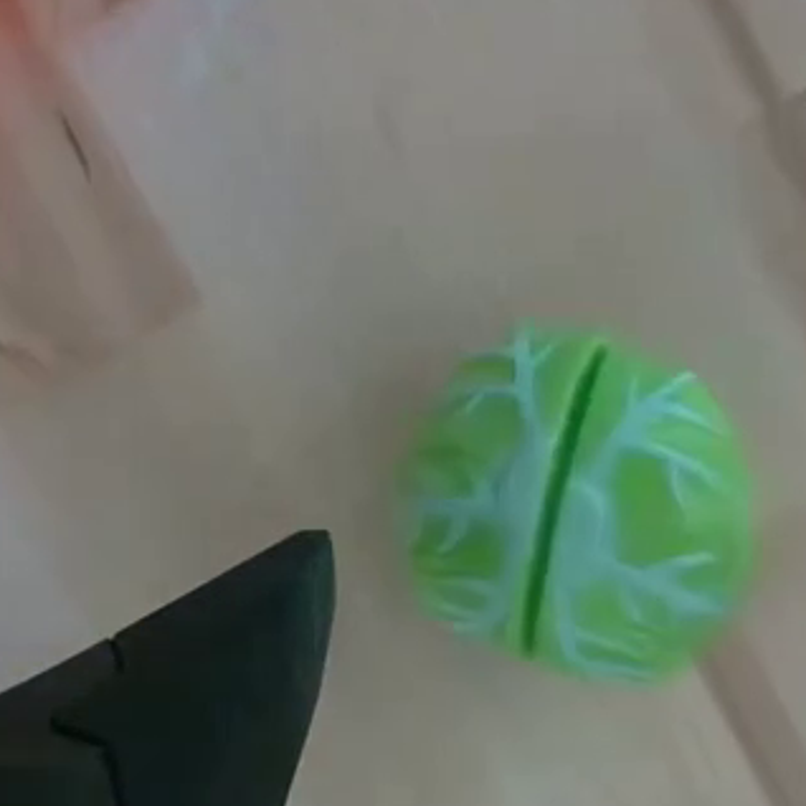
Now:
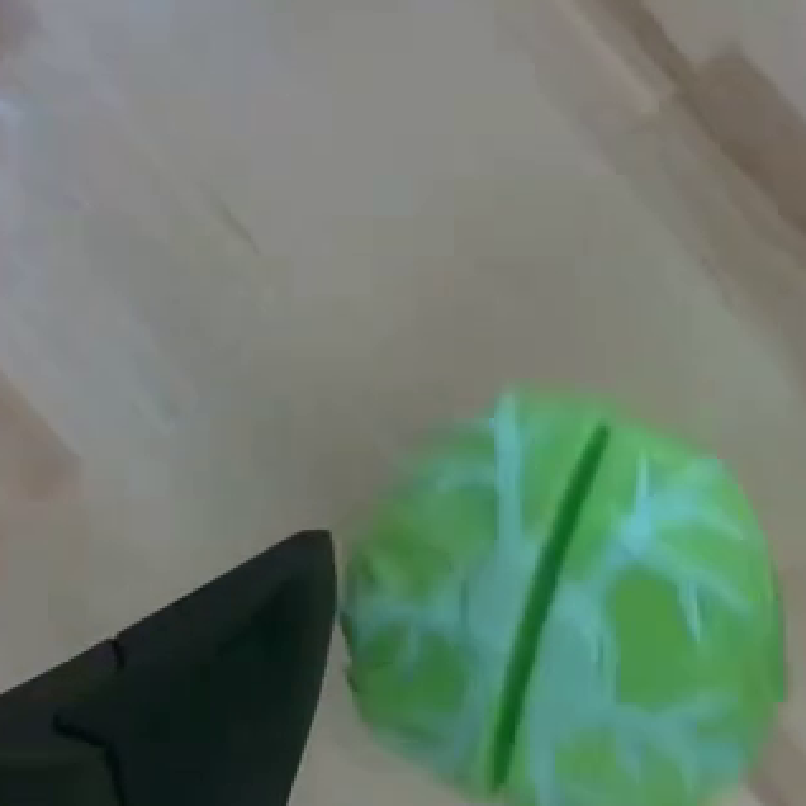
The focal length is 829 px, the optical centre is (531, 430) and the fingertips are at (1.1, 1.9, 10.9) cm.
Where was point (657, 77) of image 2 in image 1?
[751, 93]
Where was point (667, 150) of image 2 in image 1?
[750, 153]
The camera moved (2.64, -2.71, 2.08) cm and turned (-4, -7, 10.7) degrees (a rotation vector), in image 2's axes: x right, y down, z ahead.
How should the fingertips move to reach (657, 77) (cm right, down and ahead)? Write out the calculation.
Match in image 1: (751, 93)
Lens distortion: small
Corrected for the turn = (751, 93) rotated by (4, 7, -10.7) degrees = (794, -38)
Disparity in x = 794 − 657 = 137 px
Pixels from centre = 794 − 531 = 263 px
Depth = (focal length × move right − pixels from centre × move ahead) / disparity = (829 × 2.64 − 263 × 2.08) / 137 = (2188.56 − 547.04) / 137 = 1641.52 / 137 = 12.0 cm
Right of the camera = (x − centre x) × depth / focal length = (657 − 531) × 12.0 / 829 = 1.8 cm
Down from the camera = (y − centre y) × depth / focal length = (77 − 430) × 12.0 / 829 = -5.1 cm
From the fingertips = (right, down, depth) − fingertips = (1.8, -5.1, 12.0) − (1.1, 1.9, 10.9) = (0.7, -7.0, 1.1) cm
Is that point where the fingertips would close? no
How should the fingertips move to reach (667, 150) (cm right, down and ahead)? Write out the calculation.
Match in image 1: (750, 153)
Lens distortion: small
Corrected for the turn = (750, 153) rotated by (4, 7, -10.7) degrees = (804, 27)
Disparity in x = 804 − 667 = 137 px
Pixels from centre = 804 − 531 = 273 px
Depth = (focal length × move right − pixels from centre × move ahead) / disparity = (829 × 2.64 − 273 × 2.08) / 137 = (2188.56 − 567.84) / 137 = 1620.72 / 137 = 11.8 cm
Right of the camera = (x − centre x) × depth / focal length = (667 − 531) × 11.8 / 829 = 1.9 cm
Down from the camera = (y − centre y) × depth / focal length = (150 − 430) × 11.8 / 829 = -4.0 cm
From the fingertips = (right, down, depth) − fingertips = (1.9, -4.0, 11.8) − (1.1, 1.9, 10.9) = (0.8, -5.9, 0.9) cm
Is that point where the fingertips would close? no
